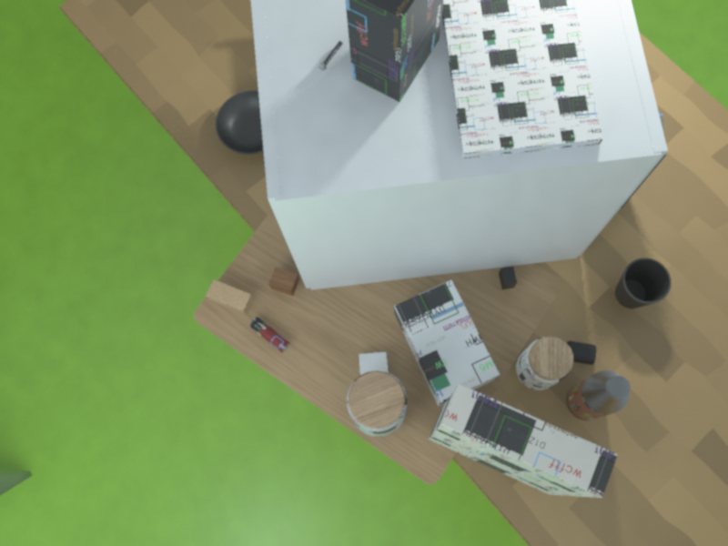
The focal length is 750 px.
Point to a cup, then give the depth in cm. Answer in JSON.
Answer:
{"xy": [642, 283], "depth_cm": 123.2}

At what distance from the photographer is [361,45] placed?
32.16 inches

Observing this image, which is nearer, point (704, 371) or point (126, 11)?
point (704, 371)

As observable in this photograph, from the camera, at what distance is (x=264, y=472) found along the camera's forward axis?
1945mm

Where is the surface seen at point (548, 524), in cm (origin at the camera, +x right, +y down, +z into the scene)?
(28.1, 38.3, 114.6)

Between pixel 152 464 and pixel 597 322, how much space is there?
1.257 meters

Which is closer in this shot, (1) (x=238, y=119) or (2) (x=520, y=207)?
(2) (x=520, y=207)

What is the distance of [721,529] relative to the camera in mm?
1136

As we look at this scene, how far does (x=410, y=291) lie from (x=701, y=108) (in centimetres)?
61.1

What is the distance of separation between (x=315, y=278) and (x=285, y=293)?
0.275 feet

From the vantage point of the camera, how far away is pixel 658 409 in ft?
3.892

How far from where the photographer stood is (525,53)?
887mm

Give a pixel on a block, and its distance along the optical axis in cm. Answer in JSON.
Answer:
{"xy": [373, 362], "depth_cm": 120.1}

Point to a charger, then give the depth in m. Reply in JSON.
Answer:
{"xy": [583, 352], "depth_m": 1.194}

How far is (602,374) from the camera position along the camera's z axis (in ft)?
3.493

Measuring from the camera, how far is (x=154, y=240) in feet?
6.978

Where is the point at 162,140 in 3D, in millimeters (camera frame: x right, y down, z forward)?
(-592, -389, 2210)

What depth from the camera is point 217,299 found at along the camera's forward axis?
1.223m

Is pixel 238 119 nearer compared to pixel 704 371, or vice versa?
pixel 704 371

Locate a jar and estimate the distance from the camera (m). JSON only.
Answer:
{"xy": [544, 363], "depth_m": 1.097}

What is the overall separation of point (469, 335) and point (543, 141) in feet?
1.306
